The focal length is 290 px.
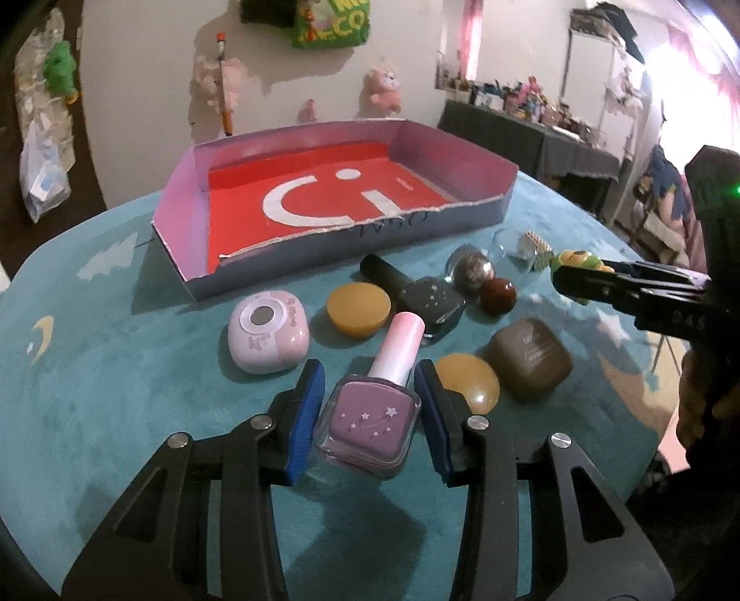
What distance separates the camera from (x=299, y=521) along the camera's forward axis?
3.62 inches

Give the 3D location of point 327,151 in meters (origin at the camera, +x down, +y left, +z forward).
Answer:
(-0.195, 0.055, 0.351)

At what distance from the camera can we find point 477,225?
26.3 centimetres

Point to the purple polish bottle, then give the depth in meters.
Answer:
(370, 416), 0.095 meters

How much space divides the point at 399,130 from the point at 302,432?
0.426 metres

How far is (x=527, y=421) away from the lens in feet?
0.421

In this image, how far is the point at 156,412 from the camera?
0.388 ft

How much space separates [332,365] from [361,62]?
1.412 meters

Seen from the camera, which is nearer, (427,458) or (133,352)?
(427,458)

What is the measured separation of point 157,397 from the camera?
12.5cm

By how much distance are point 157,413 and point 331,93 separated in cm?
138.0

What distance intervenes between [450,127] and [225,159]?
1433mm

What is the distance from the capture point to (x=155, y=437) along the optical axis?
4.23 inches

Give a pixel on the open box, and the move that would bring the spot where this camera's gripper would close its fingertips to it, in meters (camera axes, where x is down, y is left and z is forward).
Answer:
(184, 221), offset (-0.096, 0.152, 0.066)

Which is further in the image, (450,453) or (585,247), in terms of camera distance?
(585,247)

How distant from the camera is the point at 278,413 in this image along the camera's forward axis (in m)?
0.080

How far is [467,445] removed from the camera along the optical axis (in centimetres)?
6.9

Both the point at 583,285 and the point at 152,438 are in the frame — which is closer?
the point at 152,438

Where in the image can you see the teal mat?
[116, 392]

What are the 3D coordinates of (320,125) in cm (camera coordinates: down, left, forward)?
(-22.7, 6.3, 33.0)
